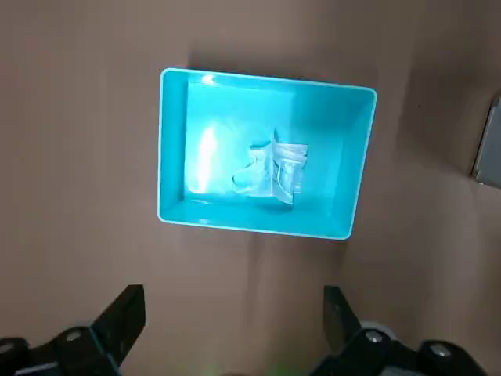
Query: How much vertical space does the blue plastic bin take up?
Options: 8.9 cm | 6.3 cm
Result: 8.9 cm
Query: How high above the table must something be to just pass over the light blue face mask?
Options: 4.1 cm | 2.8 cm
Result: 4.1 cm
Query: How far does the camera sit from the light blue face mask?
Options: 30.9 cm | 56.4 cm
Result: 56.4 cm
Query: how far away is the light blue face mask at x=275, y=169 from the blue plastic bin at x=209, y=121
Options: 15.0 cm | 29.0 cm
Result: 15.0 cm
